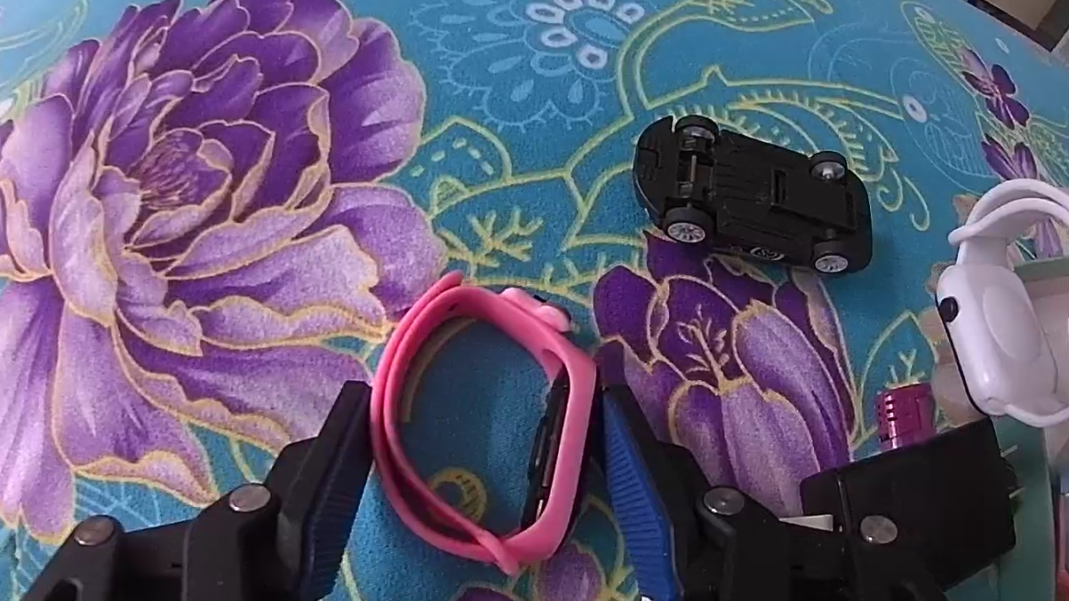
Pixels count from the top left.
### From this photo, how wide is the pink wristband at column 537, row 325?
4.7 centimeters

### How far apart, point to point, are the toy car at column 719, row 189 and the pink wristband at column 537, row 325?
6.0 centimeters

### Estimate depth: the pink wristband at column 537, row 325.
12.5 centimeters

